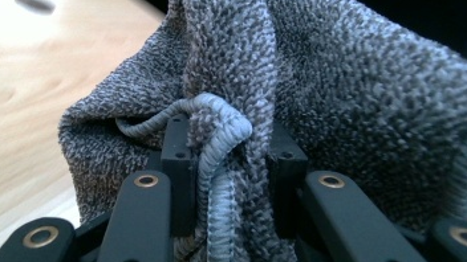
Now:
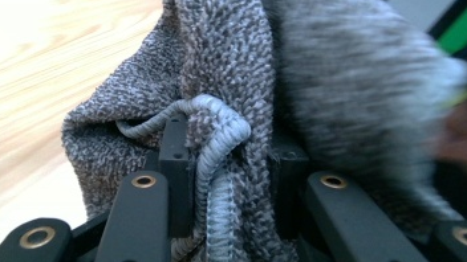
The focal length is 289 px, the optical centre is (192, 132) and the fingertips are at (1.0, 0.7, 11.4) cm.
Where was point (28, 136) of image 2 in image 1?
[30, 153]
